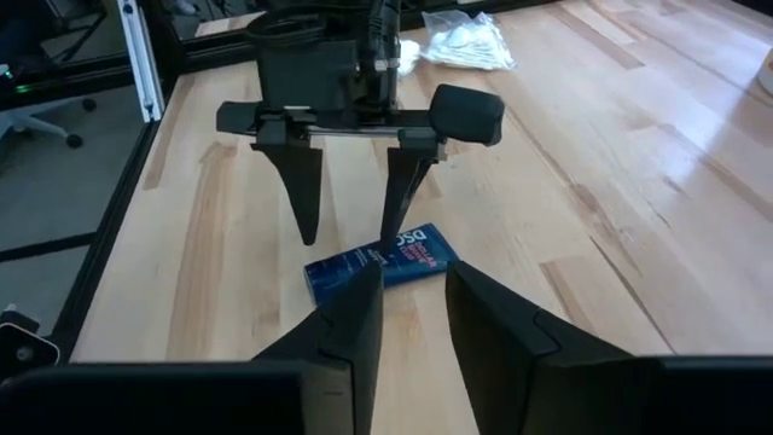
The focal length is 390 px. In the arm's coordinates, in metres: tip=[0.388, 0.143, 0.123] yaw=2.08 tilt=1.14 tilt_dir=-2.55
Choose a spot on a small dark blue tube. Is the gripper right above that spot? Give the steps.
Small dark blue tube: pixel (423, 254)
Where the gripper would land: (450, 428)
Error right in the picture: about -0.006 m
Error up in the picture: about 0.106 m
Picture right, in the arm's axes = (cos(yaw), sin(yaw)) = (cos(2.08), sin(2.08)) = (-0.487, 0.873)
Picture up, in the arm's axes = (-sin(yaw), cos(yaw)) = (-0.873, -0.487)
Move = error right * picture right + error up * picture up = -0.006 * (-0.487, 0.873) + 0.106 * (-0.873, -0.487) = (-0.090, -0.057) m
Goal = tip + move = (0.388, 0.143) + (-0.090, -0.057) = (0.298, 0.086) m
Length of the move = sqrt((-0.090)^2 + (-0.057)^2) = 0.107 m
Lined up (within 0.02 m)? 0.107 >= 0.02, so no
